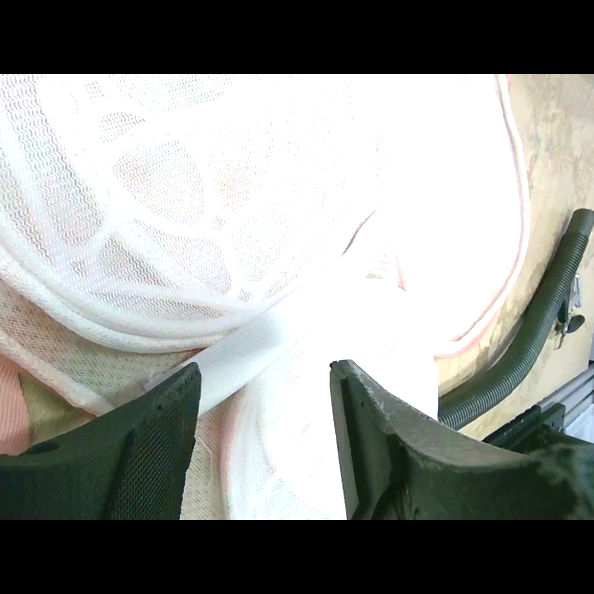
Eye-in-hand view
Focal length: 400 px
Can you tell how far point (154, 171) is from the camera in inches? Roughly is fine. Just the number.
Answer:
5
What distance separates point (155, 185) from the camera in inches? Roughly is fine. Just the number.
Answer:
5
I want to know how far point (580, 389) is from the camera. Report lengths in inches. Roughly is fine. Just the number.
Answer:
24
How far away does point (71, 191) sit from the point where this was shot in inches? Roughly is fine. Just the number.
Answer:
5
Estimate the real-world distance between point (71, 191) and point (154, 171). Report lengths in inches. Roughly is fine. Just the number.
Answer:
1
